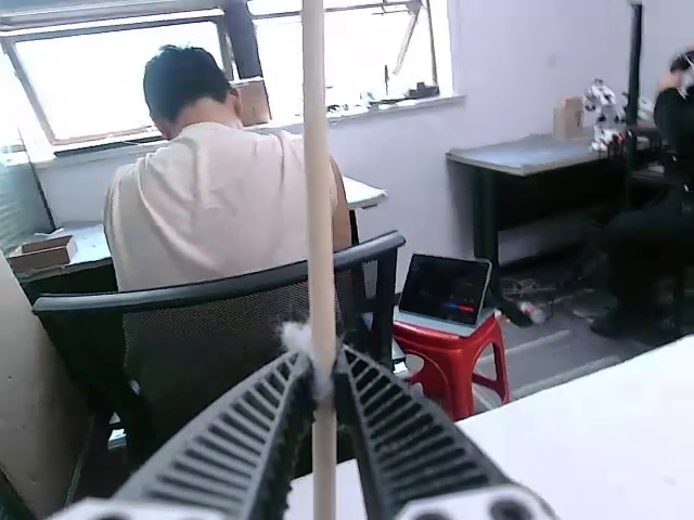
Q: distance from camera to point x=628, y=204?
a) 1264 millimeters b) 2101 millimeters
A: b) 2101 millimeters
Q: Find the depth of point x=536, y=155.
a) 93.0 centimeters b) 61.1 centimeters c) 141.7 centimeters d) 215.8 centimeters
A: d) 215.8 centimeters
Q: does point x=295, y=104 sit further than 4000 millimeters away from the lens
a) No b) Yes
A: a) No
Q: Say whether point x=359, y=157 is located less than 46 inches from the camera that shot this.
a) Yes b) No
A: b) No
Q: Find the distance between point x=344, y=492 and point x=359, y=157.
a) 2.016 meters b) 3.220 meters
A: a) 2.016 meters
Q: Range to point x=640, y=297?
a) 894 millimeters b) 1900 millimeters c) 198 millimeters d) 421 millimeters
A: b) 1900 millimeters
